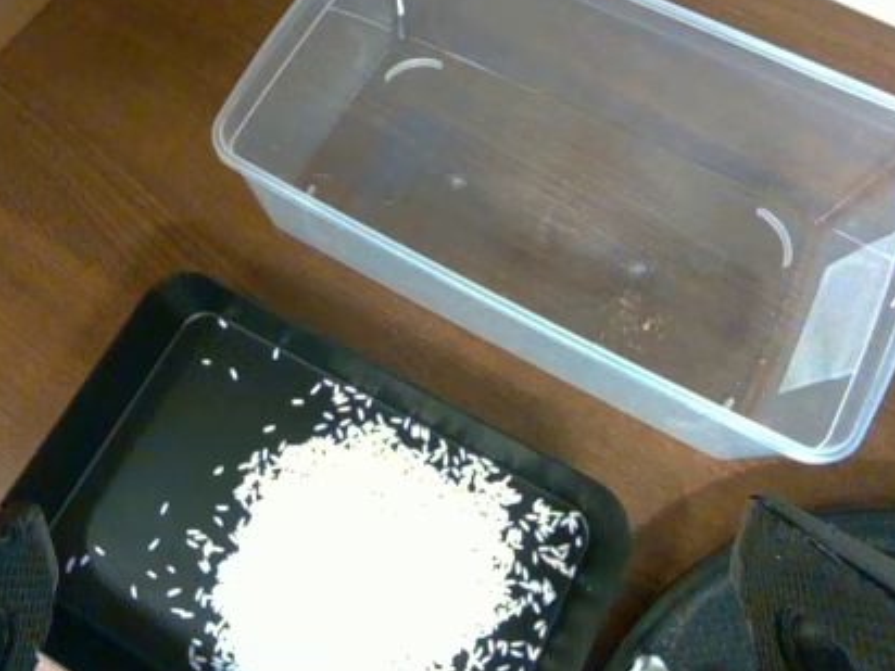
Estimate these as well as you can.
remaining TCP advance to the black tray at (164, 420):
24.5 cm
end effector lateral offset to the black tray at (164, 420):
12.9 cm left
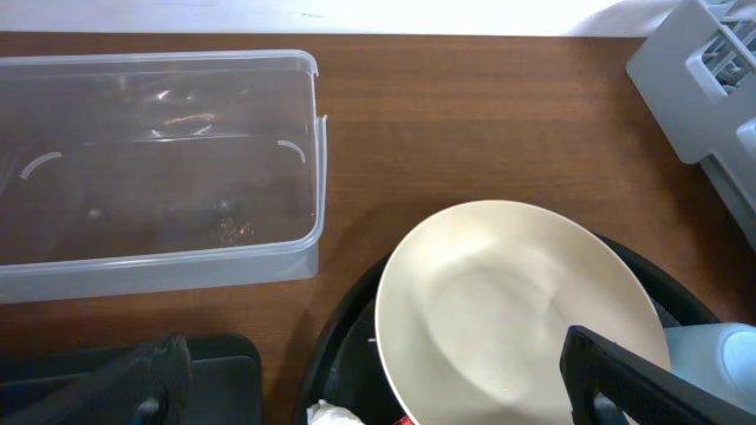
remaining TCP advance to the shallow black tray at (345, 378):
14.0 cm
end effector lateral offset to the shallow black tray at (345, 378):
2.6 cm left
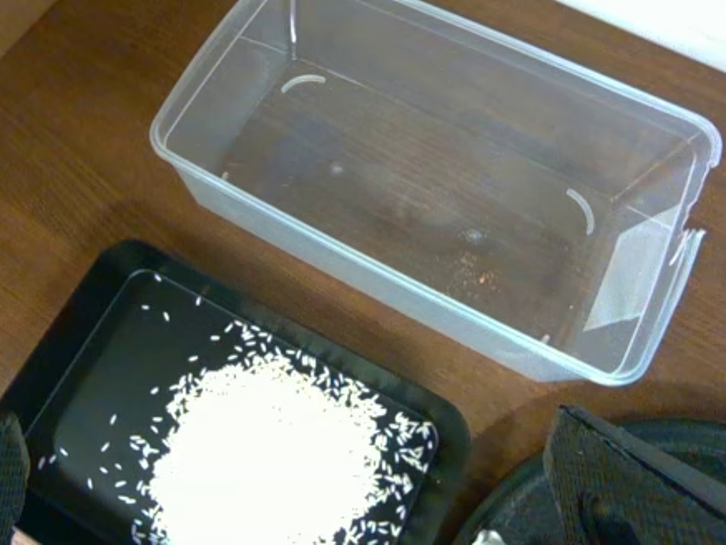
remaining TCP advance to the black tray at (113, 353):
24.4 cm
end effector lateral offset to the black tray at (113, 353):
12.7 cm left
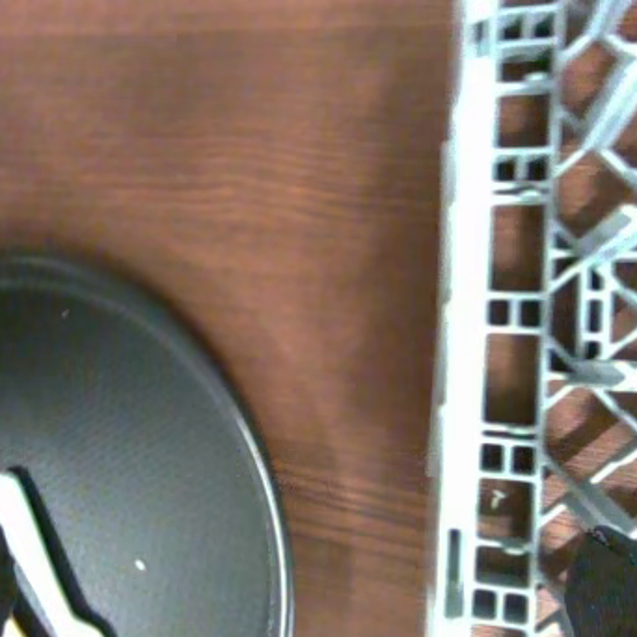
remaining TCP advance to the round black tray at (4, 362):
25.1 cm
end effector lateral offset to the round black tray at (4, 362):
17.5 cm left
